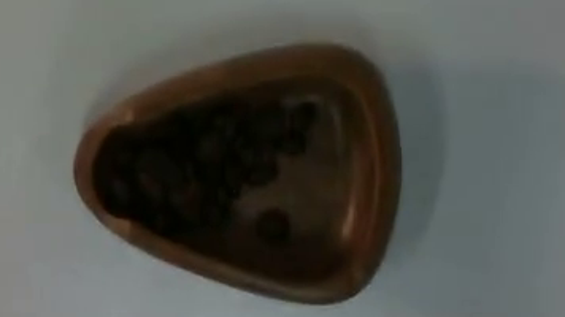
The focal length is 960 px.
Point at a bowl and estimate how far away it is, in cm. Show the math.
Pixel: (335, 192)
Endpoints: (96, 118), (398, 194)
Size in pixels = sqrt((398 - 96)**2 + (194 - 118)**2) = 311 px
True size ~ 9.2 cm
Distance from the camera = focal length * true size / size in pixels = 960 * 9.2 / 311 = 28.4 cm
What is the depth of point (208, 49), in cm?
30.2
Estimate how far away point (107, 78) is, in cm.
30.3
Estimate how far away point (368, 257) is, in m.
0.282
